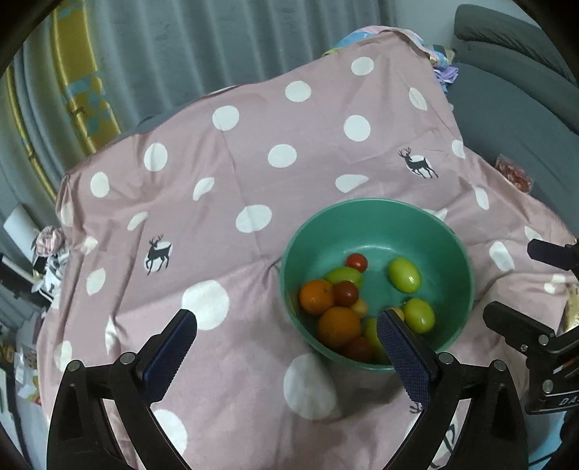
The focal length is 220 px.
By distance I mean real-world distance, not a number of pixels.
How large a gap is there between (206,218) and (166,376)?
379mm

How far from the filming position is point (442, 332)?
176mm

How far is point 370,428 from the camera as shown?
0.137 metres

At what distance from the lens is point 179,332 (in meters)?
0.084

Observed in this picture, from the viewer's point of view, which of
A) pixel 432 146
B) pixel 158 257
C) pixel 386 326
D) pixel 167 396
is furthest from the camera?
pixel 432 146

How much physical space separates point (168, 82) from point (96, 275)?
2.515ft

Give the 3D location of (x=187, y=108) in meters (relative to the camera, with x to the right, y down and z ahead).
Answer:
(-0.254, -0.353, 0.446)

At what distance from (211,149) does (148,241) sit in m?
0.264

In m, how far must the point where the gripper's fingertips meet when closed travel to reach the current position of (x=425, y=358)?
0.084

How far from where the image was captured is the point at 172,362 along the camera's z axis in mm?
75

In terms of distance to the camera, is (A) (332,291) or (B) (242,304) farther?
(B) (242,304)

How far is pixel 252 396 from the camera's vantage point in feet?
0.661

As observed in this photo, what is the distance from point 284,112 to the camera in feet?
1.592

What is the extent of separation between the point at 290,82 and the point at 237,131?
19.8 cm

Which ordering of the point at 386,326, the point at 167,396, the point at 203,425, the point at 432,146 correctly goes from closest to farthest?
the point at 386,326 < the point at 203,425 < the point at 167,396 < the point at 432,146

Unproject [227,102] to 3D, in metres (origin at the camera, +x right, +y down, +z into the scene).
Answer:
(-0.153, -0.367, 0.467)

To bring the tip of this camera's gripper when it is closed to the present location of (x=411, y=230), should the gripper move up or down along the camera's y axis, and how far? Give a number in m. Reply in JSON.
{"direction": "up", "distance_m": 0.056}

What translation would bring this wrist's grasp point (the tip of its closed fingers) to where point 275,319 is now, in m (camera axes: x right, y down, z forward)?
(-0.013, 0.046, 0.108)

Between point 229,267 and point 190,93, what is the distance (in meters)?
0.802

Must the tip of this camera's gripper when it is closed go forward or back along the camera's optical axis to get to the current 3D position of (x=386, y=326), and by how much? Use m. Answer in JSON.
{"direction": "back", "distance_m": 0.034}

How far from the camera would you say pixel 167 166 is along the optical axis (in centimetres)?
47.2

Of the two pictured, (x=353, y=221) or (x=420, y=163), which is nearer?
(x=353, y=221)

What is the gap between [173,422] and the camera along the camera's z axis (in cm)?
18.2

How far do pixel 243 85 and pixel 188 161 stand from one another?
253 mm

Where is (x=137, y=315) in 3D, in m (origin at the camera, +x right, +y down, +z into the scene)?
(-0.223, 0.102, 0.264)

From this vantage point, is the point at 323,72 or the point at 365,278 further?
the point at 323,72

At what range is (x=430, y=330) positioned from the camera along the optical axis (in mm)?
195
